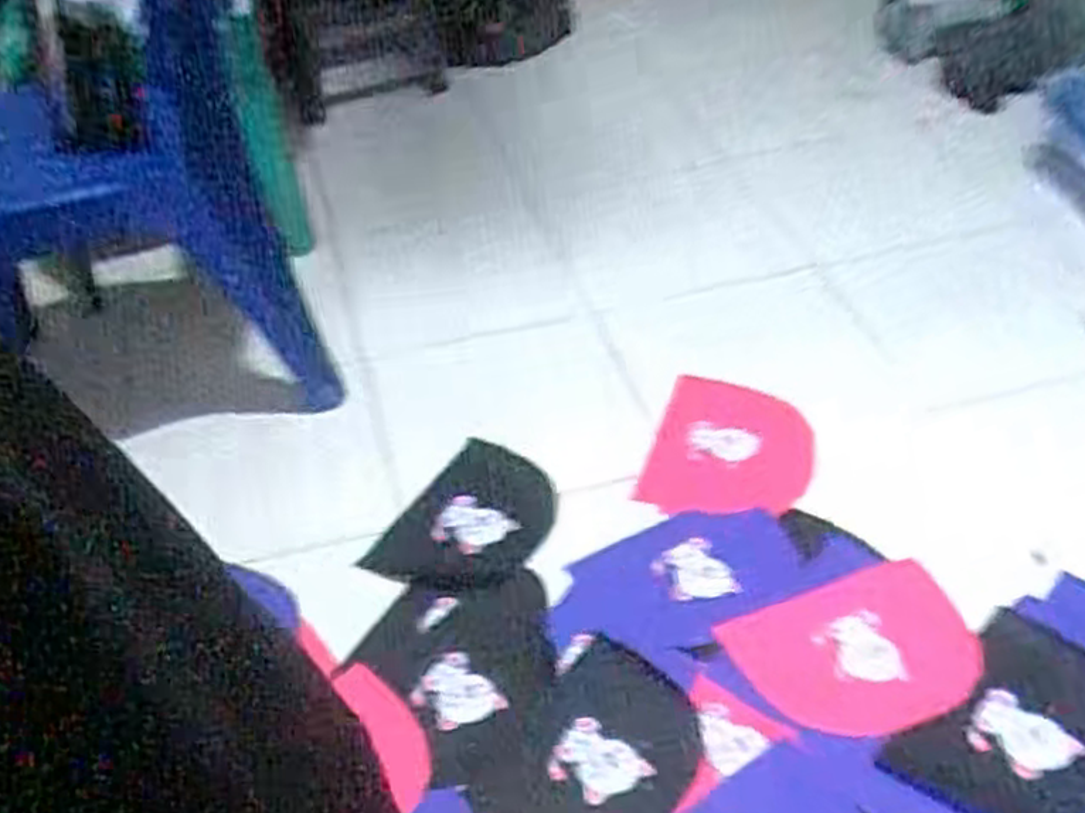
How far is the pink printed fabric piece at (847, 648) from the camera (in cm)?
123.5
